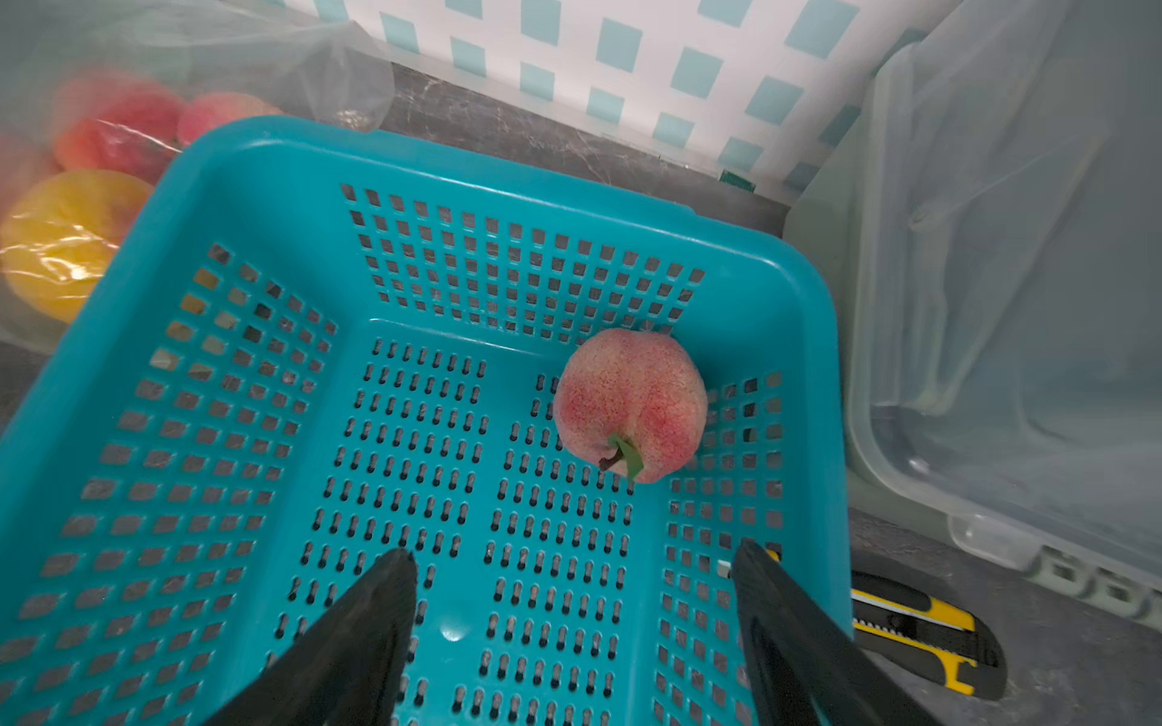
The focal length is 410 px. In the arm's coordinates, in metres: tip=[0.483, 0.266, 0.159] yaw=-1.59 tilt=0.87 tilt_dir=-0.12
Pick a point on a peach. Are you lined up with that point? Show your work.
Peach: at (632, 406)
Where the gripper would land, going straight down: (544, 555)
Offset right in the image ≈ 0.033 m
Offset up in the image ≈ 0.060 m
Image right, in the arm's axes = (cos(yaw), sin(yaw)) = (cos(-1.59), sin(-1.59)) = (-0.019, -1.000)
Image up, in the arm's axes = (-sin(yaw), cos(yaw)) = (1.000, -0.019)
Move = offset right × image right + offset up × image up = 0.033 × (-0.019, -1.000) + 0.060 × (1.000, -0.019) = (0.059, -0.034) m
New position = tip + move = (0.483, 0.266) + (0.059, -0.034) = (0.542, 0.232) m
Length of the move = √(0.059² + (-0.034)²) = 0.068 m
Lined up (within 0.02 m)? 0.068 ≥ 0.02, so no
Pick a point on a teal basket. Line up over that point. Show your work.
Teal basket: at (252, 155)
Where the gripper would land, going straight down: (544, 555)
Offset right in the image ≈ -0.130 m
Offset up in the image ≈ 0.140 m
Image right, in the arm's axes = (cos(yaw), sin(yaw)) = (cos(-1.59), sin(-1.59)) = (-0.019, -1.000)
Image up, in the arm's axes = (-sin(yaw), cos(yaw)) = (1.000, -0.019)
Move = offset right × image right + offset up × image up = -0.130 × (-0.019, -1.000) + 0.140 × (1.000, -0.019) = (0.142, 0.127) m
New position = tip + move = (0.483, 0.266) + (0.142, 0.127) = (0.625, 0.393) m
Length of the move = √(0.142² + 0.127²) = 0.191 m
Lined up before moving (within 0.02 m)? 0.191 ≥ 0.02, so no
